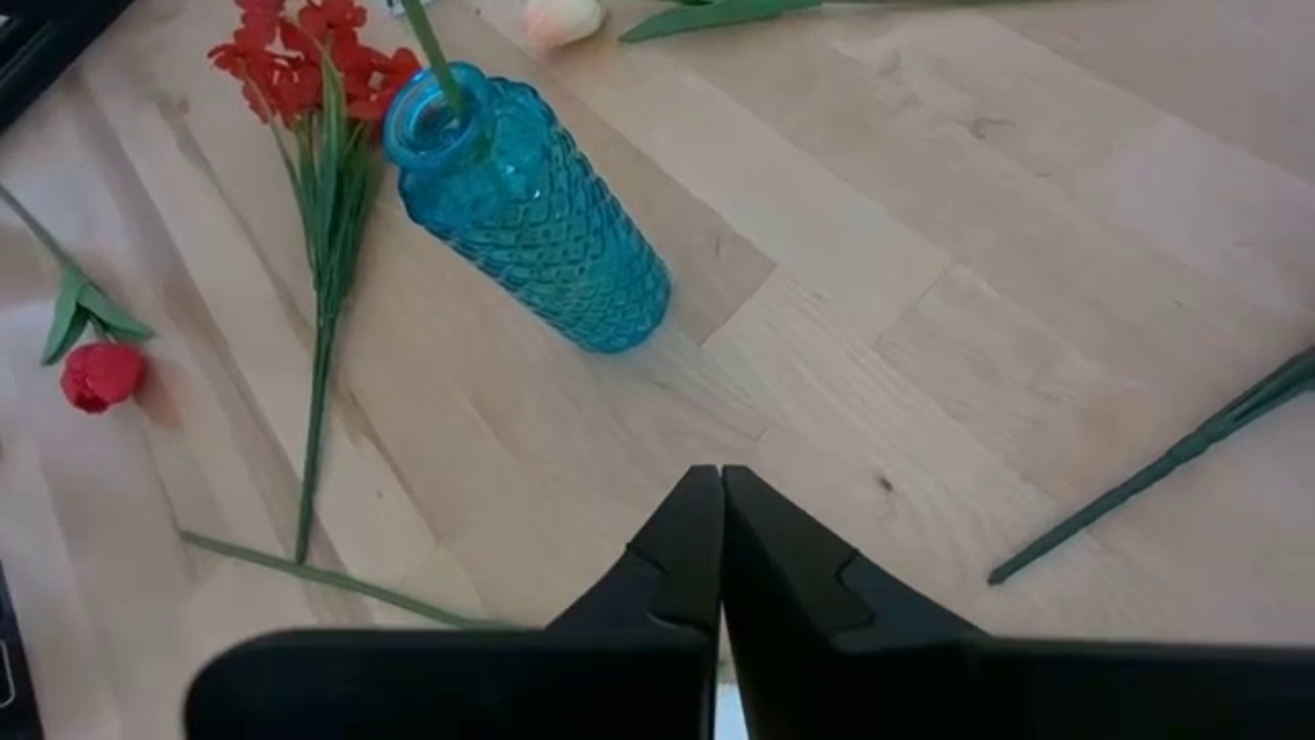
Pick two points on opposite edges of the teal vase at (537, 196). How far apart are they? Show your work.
True size ≈ 4.9 cm
Opposite edges: (482, 270), (576, 145)
Size in the image = √((576 − 482)² + (270 − 145)²) = 156 px
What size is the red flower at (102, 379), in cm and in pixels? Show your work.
True size ≈ 3.9 cm
Opposite edges: (102, 342), (102, 410)
Size in the image = 410 − 342 = 68 px
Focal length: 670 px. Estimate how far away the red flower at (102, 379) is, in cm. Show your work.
Depth = focal length × true size ÷ size in the image = 670 × 3.9 ÷ 68 = 38.4 cm
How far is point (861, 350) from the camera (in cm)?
26.1
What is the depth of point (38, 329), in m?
0.437
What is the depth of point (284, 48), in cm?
36.3
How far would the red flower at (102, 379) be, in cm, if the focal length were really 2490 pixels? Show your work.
Depth = focal length × true size ÷ size in the image = 2490 × 3.9 ÷ 68 = 142.8 cm
